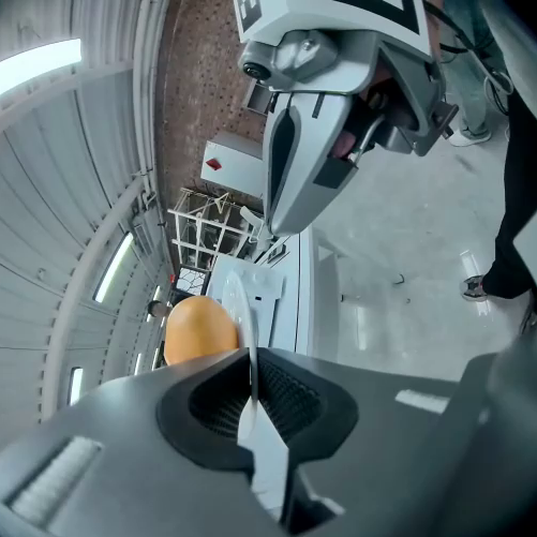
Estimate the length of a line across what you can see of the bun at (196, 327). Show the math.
Real size ≈ 5.8 cm
Edges: (165, 335), (231, 318)
Size in the image = sqrt((231 - 165)^2 + (335 - 318)^2) = 68 px
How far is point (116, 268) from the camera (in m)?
2.04
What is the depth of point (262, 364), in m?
0.08
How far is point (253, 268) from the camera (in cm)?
52.6
